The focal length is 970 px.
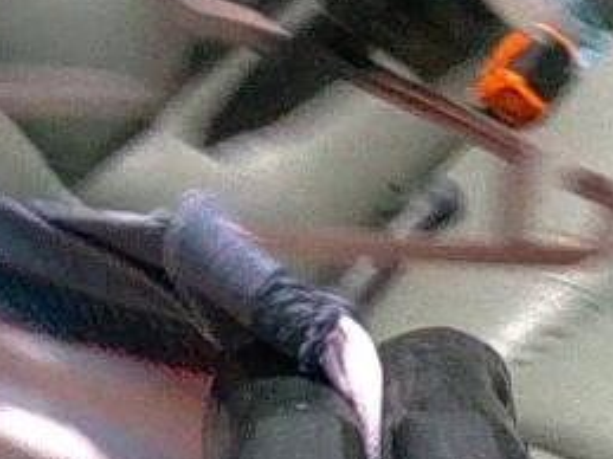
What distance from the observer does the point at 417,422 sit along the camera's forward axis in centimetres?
7.4

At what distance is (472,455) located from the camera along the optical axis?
0.225ft

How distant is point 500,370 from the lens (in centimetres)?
8.8

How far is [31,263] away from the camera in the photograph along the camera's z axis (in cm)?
11.0

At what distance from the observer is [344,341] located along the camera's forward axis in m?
0.082

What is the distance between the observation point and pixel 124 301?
0.347 feet

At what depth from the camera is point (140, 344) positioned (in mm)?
106
